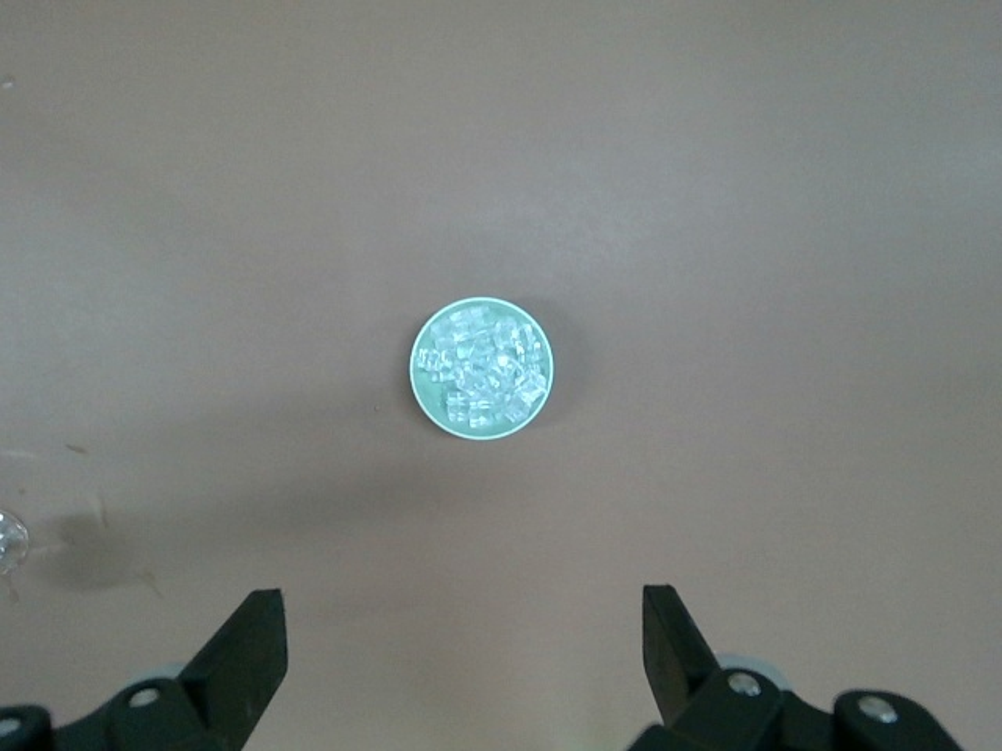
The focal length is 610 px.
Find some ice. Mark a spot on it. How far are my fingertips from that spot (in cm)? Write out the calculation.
Where the fingertips would meet: pixel (464, 598), depth ≈ 16.4 cm
Ice: pixel (484, 365), depth ≈ 58.4 cm
Forward = object depth - fingertip depth = 58.4 - 16.4 = 42.0 cm
Right of the fingertips ≈ -0.9 cm
Down from the fingertips ≈ -7.2 cm
Total distance = sqrt(forward^2 + right^2 + down^2) = sqrt(42.0^2 + (-0.9)^2 + (-7.2)^2) = 42.6 cm
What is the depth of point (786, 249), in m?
0.62
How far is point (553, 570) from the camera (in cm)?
65.3
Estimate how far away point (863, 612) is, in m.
0.67
